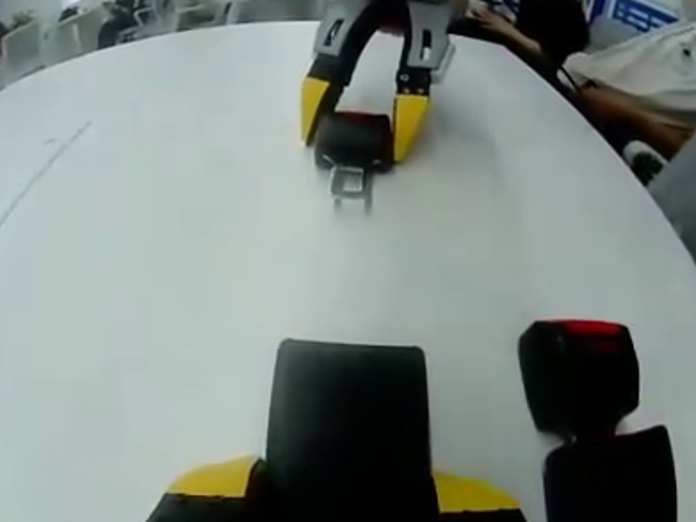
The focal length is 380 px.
Please report the distance between the lens and the surface at (372,145). The depth of the surface at (372,145) is 23.3 centimeters.
Please report the distance between the lens and the surface at (593,266). The depth of the surface at (593,266) is 20.5 centimeters.
Please report the distance between the lens and the surface at (600,246). The depth of the surface at (600,246) is 21.9 centimeters.
Please report the distance between the lens and the surface at (412,22). The depth of the surface at (412,22) is 23.5 centimeters.
Please report the distance between the lens and the surface at (34,385). The depth of the surface at (34,385) is 12.7 centimeters.
